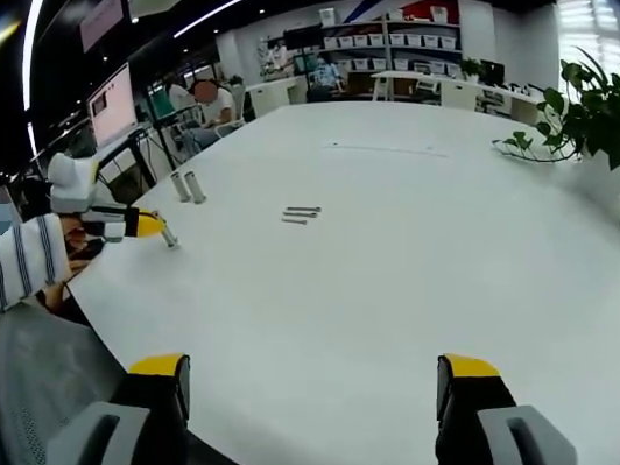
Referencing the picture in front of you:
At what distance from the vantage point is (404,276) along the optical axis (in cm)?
24.0

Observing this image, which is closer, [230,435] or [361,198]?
[230,435]

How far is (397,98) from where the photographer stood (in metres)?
3.91

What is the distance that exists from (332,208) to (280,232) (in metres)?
0.09

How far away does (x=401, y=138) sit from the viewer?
54.9 centimetres

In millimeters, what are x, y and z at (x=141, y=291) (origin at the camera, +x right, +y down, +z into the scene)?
(-239, 80, 283)

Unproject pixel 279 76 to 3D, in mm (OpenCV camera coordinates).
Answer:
(-527, -2858, 3816)

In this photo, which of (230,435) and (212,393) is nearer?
(230,435)

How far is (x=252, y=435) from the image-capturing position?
14.0 centimetres

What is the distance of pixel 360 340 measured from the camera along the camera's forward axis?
7.70 inches

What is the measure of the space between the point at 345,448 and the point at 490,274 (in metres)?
0.23

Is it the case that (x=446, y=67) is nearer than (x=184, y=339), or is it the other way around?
(x=184, y=339)

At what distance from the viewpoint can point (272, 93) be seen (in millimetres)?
2973

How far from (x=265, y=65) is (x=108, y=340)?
5.88 metres

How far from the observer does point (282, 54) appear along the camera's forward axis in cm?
351.8

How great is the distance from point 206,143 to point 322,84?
2474 millimetres

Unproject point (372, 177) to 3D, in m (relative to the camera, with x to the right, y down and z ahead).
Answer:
(0.107, -0.095, 0.409)

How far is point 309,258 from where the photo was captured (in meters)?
0.28

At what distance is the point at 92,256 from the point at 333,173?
1.817ft

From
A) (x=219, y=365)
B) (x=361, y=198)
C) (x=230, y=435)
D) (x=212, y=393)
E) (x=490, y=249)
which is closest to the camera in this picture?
(x=230, y=435)

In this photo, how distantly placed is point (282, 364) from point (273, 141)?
1.978 feet

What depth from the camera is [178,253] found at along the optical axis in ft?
1.10

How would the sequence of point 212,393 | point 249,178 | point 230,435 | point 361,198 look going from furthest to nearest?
point 249,178, point 361,198, point 212,393, point 230,435
